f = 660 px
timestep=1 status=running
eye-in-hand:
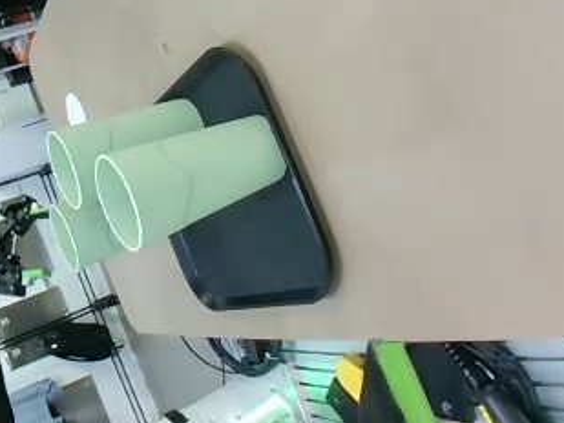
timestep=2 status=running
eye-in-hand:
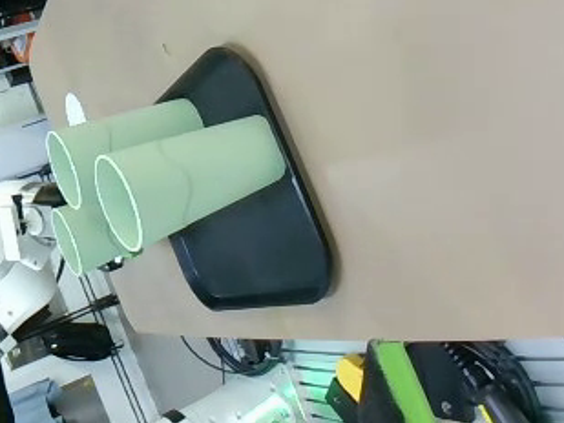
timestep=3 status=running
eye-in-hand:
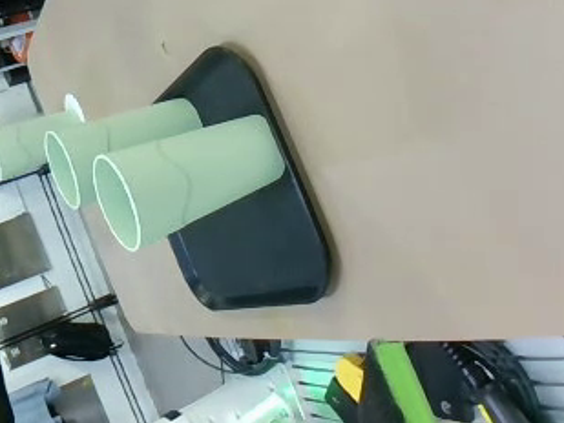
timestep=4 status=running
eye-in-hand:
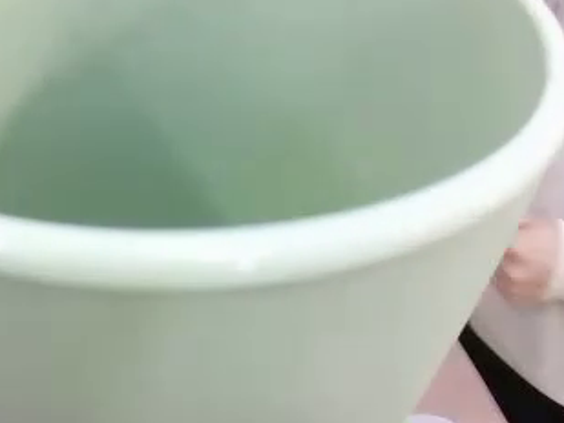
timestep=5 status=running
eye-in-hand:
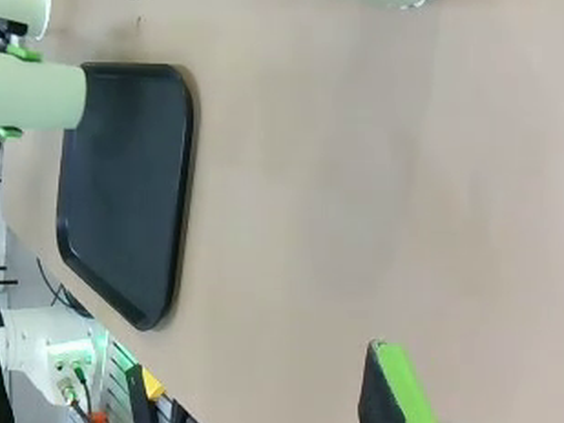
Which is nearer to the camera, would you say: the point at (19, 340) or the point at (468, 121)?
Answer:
It's the point at (468, 121).
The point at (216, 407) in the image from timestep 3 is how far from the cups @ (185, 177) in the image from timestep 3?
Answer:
That's roughly 25.2 inches.
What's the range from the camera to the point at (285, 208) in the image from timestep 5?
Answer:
Roughly 19.0 inches.
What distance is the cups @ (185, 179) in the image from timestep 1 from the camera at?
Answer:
Around 21.2 inches.
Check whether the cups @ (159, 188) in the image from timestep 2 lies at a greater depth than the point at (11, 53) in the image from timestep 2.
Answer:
No.
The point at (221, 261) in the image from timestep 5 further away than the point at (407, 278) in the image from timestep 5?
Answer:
Yes.
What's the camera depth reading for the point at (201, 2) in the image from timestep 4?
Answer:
Roughly 4.4 inches.
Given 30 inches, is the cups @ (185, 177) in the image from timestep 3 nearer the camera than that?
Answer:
Yes.
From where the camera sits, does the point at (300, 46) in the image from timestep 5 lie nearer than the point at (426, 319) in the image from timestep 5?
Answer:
No.
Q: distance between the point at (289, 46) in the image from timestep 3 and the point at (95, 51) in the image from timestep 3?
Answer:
17.6 inches
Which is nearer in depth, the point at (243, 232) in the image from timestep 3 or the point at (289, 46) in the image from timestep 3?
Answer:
The point at (289, 46) in the image from timestep 3 is in front.
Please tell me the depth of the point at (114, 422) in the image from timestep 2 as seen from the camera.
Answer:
That's 169.6 inches.
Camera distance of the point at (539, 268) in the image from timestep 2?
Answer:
It's 16.4 inches away.
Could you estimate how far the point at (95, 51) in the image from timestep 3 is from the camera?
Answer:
35.1 inches from the camera.
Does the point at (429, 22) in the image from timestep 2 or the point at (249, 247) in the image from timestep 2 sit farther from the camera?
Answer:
The farther one is the point at (249, 247) in the image from timestep 2.
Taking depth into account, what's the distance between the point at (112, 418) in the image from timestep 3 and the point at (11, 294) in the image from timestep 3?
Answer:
43.4 inches
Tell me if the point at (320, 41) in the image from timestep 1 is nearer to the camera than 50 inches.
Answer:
Yes.
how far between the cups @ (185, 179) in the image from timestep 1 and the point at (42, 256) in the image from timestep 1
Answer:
Around 155.7 inches.
